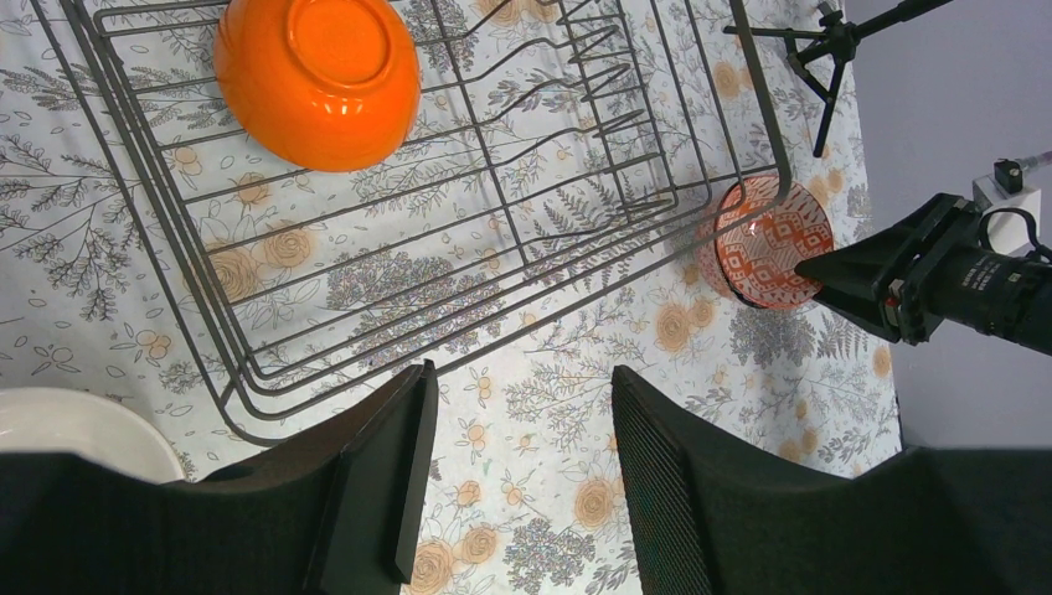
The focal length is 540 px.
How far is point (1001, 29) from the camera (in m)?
0.586
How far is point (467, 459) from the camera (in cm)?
38.8
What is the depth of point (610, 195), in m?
0.464
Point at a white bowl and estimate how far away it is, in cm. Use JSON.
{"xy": [56, 420], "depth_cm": 26.2}
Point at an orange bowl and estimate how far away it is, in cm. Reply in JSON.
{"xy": [315, 56], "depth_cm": 27.1}
